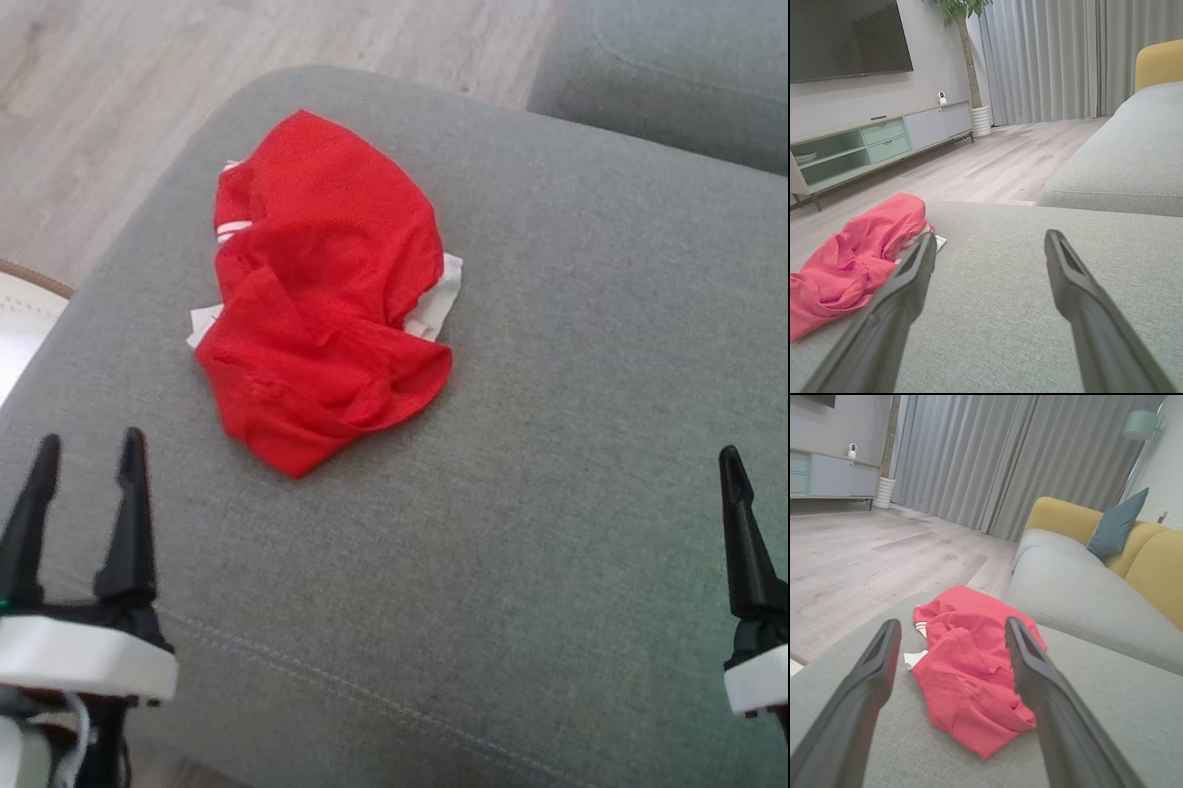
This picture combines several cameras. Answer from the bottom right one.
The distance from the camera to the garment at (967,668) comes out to 0.30 metres.
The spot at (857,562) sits 1.52 metres from the camera.
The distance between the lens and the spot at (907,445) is 3.82 metres.
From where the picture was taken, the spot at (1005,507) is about 3.89 metres away.
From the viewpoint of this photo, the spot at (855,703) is 0.06 metres away.
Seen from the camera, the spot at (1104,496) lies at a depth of 3.69 metres.
